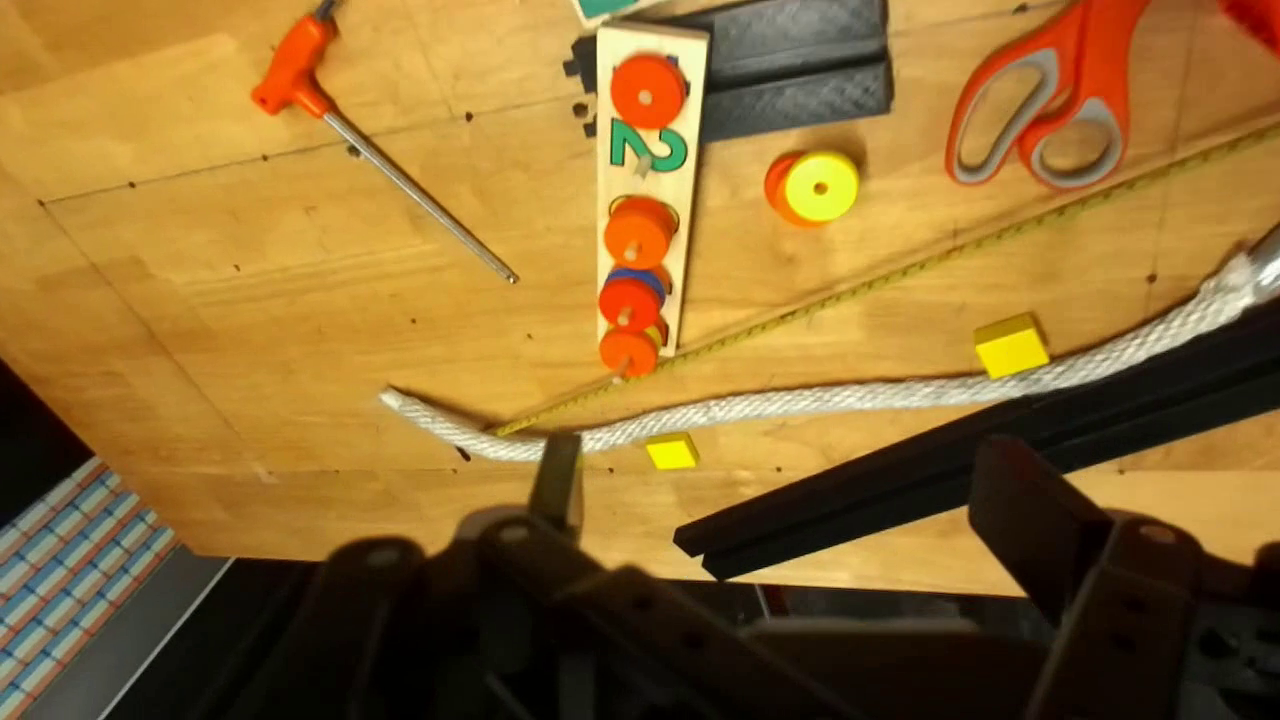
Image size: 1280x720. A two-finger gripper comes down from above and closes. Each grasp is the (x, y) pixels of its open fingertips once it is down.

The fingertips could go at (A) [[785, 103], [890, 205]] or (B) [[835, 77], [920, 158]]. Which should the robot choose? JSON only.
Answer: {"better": "A", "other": "misses"}

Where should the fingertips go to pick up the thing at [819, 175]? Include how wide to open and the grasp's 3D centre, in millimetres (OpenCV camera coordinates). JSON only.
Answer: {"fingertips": [[780, 134], [843, 219]], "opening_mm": 60, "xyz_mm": [91, -101, 396]}

